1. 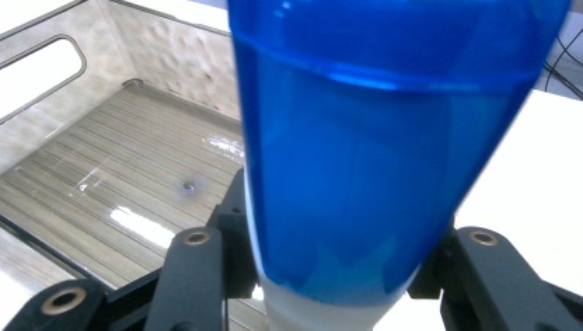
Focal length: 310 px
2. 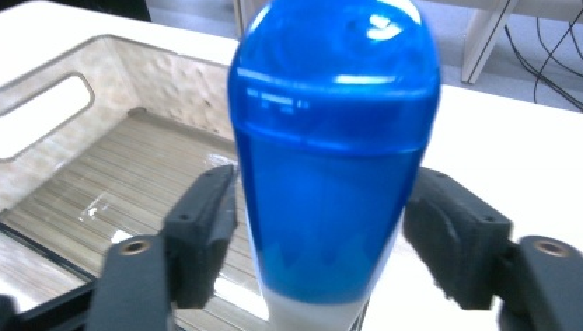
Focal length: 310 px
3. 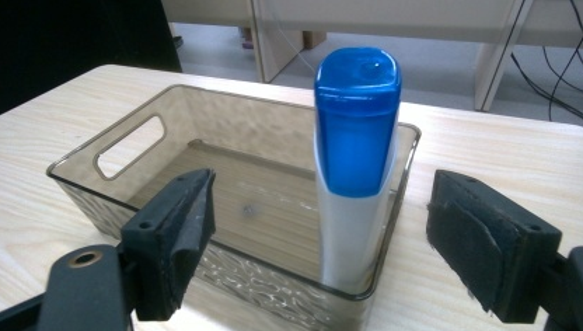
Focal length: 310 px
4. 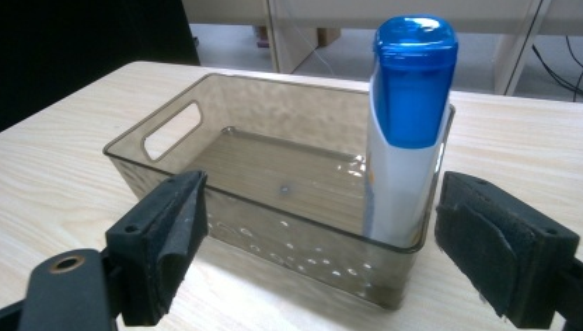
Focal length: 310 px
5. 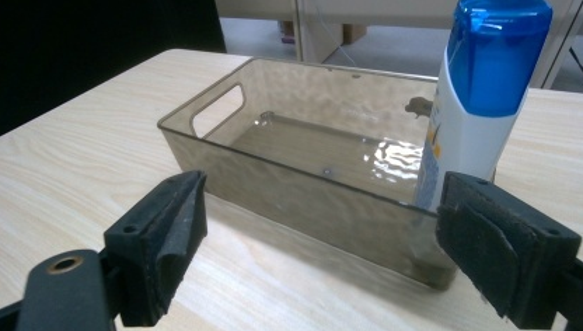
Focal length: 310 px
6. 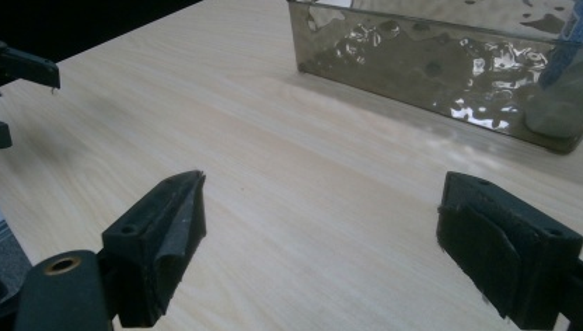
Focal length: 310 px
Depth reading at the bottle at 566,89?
That's 18.5 cm.
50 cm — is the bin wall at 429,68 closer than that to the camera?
yes
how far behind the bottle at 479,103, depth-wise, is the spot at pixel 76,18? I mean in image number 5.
That's about 75.9 cm.
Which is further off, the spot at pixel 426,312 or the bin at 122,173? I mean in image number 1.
My answer is the bin at 122,173.
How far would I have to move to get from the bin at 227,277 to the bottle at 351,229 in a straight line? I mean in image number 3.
Looks like 11.1 cm.
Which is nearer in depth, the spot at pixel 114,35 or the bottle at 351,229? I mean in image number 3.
I'd say the bottle at 351,229.
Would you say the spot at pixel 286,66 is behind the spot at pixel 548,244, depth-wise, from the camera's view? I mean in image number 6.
yes
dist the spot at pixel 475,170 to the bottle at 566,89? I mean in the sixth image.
Around 7.0 cm, point to point.
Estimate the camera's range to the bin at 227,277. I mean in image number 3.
20.1 cm or so.
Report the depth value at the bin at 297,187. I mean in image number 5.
Somewhere near 21.2 cm.
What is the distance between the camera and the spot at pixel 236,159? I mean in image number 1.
The depth is 23.0 cm.
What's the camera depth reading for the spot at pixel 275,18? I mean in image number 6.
I'd say 47.9 cm.
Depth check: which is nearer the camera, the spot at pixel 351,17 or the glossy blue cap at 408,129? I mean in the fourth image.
It's the glossy blue cap at 408,129.
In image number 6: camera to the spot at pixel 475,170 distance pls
About 21.3 cm from the camera.
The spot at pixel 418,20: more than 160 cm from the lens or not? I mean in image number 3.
no
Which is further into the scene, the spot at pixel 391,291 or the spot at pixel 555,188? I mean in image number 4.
My answer is the spot at pixel 555,188.
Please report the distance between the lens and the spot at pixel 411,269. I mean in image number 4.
It's 17.0 cm away.
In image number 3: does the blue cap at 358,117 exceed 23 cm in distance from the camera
no
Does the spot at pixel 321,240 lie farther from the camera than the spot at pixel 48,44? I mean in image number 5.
no
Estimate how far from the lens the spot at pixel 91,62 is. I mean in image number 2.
The depth is 24.7 cm.
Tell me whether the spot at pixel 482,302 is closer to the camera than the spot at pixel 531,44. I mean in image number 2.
yes
